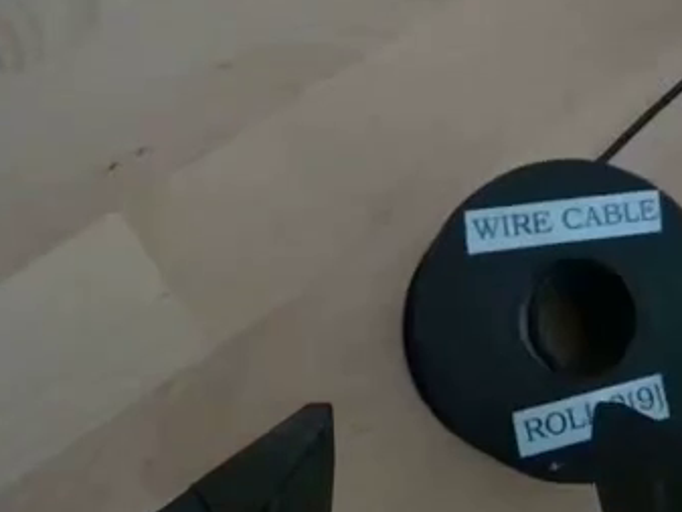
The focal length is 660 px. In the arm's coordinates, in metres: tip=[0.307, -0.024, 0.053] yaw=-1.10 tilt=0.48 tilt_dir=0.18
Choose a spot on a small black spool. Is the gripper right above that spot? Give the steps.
Small black spool: at (571, 223)
Where the gripper would land: (411, 418)
Gap right in the picture ≈ 0.028 m
Gap up in the picture ≈ 0.040 m
Picture right, in the arm's axes = (cos(yaw), sin(yaw)) = (cos(-1.10), sin(-1.10)) = (0.454, -0.891)
Picture up, in the arm's axes = (-sin(yaw), cos(yaw)) = (0.891, 0.454)
Move = gap right · picture right + gap up · picture up = 0.028 · (0.454, -0.891) + 0.040 · (0.891, 0.454) = (0.048, -0.007) m
New position = tip + move = (0.307, -0.024) + (0.048, -0.007) = (0.355, -0.031) m
Length of the move = √(0.048² + (-0.007)²) = 0.049 m
Lined up (within 0.02 m)? 0.049 ≥ 0.02, so no
